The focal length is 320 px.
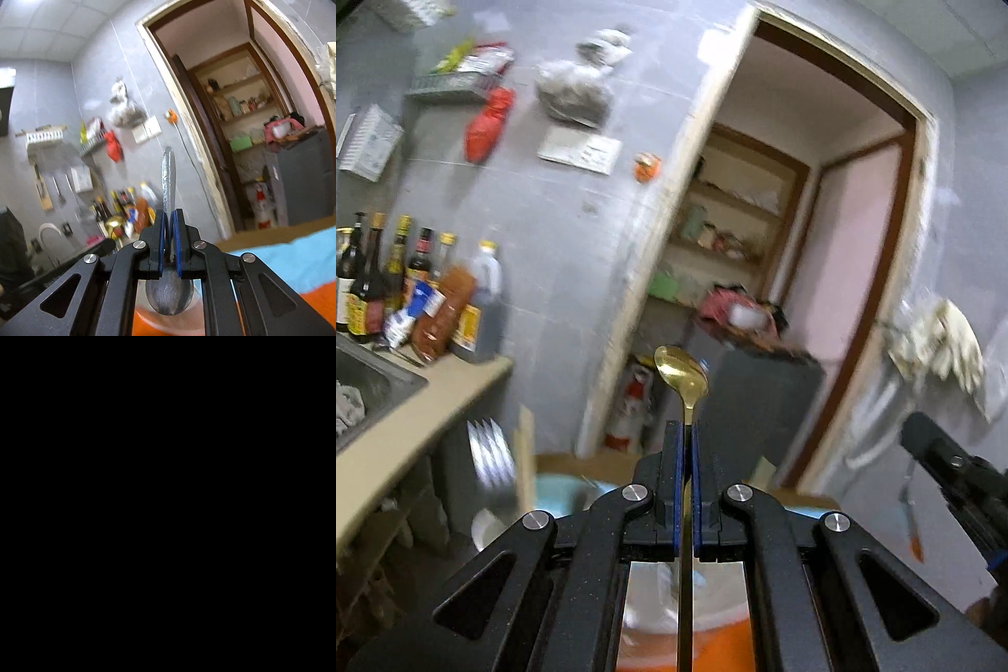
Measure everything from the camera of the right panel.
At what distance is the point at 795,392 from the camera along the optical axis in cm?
121.8

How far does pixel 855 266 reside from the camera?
4.018 ft

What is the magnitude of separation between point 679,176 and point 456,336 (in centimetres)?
59.8

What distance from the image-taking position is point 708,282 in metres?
2.050

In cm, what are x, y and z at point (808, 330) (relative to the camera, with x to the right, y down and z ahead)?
(69.1, -2.9, 150.2)

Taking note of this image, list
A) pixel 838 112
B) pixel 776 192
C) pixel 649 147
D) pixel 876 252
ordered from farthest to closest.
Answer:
pixel 776 192 → pixel 838 112 → pixel 876 252 → pixel 649 147

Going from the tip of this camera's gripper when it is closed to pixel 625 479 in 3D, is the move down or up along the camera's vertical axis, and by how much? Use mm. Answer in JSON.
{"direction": "down", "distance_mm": 154}

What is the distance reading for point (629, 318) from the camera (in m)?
0.713

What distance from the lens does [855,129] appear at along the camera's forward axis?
4.438ft

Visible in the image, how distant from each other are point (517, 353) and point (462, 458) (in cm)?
39.4

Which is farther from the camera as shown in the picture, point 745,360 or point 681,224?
point 681,224

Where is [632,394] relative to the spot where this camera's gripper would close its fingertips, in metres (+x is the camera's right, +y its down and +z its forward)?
(-0.220, 0.271, 1.551)

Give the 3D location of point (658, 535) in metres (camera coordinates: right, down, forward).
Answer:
(-0.004, 0.049, 0.068)

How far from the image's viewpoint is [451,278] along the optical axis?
54.3 cm

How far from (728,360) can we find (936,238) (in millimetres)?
863

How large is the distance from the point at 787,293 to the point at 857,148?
39.70 inches

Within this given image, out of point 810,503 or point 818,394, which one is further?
point 818,394

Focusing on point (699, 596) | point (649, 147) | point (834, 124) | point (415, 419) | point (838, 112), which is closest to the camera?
point (699, 596)

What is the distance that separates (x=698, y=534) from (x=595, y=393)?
2.284ft

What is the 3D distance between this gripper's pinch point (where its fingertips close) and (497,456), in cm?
13.6

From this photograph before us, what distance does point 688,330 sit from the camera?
1.570 m

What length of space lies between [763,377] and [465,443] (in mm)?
1039

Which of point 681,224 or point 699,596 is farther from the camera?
point 681,224

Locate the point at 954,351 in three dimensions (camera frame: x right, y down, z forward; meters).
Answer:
(0.684, 0.031, 0.543)

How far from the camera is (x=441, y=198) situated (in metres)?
0.574

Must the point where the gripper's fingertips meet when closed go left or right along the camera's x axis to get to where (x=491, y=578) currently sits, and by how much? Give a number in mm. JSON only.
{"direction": "left", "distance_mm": 45}

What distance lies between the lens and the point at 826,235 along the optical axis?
155.6 cm
